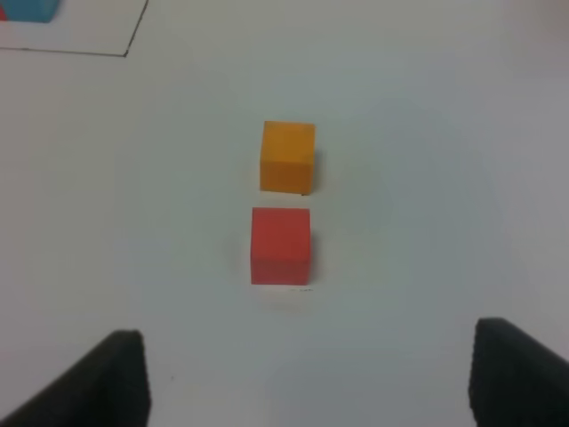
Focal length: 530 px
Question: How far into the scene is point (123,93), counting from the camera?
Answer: ~50.1 centimetres.

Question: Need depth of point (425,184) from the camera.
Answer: ~44.4 centimetres.

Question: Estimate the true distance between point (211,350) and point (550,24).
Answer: ~50.7 centimetres.

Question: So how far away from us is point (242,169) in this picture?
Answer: ~45.0 centimetres.

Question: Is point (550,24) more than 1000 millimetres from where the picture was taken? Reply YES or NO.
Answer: NO.

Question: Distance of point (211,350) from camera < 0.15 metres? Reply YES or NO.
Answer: NO.

